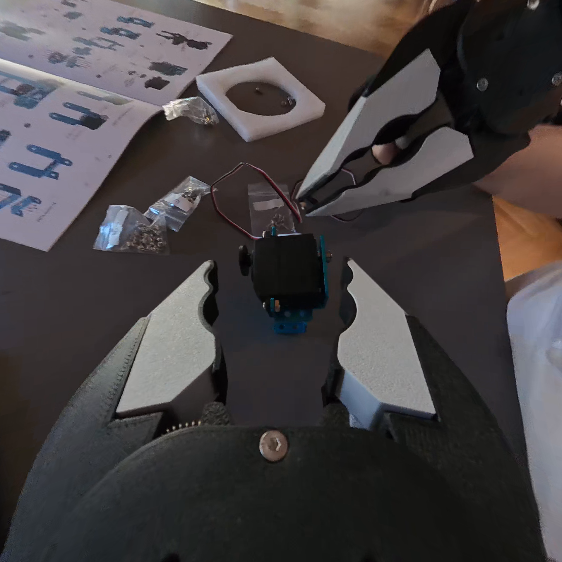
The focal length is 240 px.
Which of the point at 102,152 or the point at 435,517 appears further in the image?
the point at 102,152

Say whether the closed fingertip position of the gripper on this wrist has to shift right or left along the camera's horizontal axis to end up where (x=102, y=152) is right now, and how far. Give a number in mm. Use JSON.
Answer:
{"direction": "left", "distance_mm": 172}

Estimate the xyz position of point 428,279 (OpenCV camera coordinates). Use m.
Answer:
(0.136, -0.001, 0.218)

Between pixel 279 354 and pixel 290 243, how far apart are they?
0.273 feet

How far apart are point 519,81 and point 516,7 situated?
34mm

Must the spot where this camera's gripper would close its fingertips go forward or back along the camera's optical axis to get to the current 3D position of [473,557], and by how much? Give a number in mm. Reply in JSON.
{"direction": "back", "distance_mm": 116}

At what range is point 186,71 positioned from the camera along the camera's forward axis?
1.016ft

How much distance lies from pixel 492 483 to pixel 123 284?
0.217m

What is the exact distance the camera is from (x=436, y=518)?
0.134ft

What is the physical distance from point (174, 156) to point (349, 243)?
201 mm

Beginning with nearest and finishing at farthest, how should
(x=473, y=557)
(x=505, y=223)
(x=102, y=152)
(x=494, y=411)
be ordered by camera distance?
(x=473, y=557)
(x=494, y=411)
(x=102, y=152)
(x=505, y=223)

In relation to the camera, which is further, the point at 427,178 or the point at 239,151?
the point at 239,151

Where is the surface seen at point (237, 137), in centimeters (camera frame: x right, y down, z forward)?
(-5.0, -16.4, 26.9)

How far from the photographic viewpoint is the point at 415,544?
0.125ft

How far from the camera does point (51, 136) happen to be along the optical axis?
22.7 cm

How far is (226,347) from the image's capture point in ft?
0.567

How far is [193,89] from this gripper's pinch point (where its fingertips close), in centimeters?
29.1

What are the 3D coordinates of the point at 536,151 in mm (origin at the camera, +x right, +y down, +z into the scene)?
(233, -118, 216)

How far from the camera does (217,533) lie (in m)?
0.039

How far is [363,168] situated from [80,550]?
318mm

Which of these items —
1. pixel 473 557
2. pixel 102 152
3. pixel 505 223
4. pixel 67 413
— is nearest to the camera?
pixel 473 557

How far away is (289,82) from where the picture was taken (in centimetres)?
30.7

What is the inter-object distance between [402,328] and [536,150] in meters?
0.268

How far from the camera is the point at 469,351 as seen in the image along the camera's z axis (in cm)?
19.3

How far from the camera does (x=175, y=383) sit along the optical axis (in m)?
0.067

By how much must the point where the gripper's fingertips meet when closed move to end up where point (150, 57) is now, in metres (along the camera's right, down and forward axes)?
(-0.174, -0.284, 0.162)
